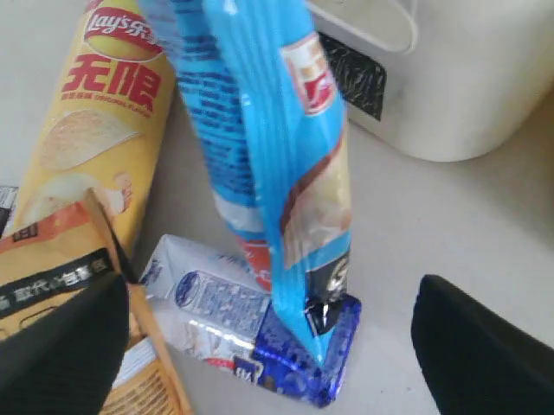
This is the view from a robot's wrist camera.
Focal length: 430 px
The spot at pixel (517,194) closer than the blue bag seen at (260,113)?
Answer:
nope
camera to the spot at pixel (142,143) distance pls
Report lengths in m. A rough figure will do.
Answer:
0.25 m
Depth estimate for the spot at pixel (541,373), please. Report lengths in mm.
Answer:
72 mm
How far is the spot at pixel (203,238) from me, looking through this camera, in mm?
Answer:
259 mm
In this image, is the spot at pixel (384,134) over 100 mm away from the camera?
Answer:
yep
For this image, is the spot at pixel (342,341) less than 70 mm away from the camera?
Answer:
nope
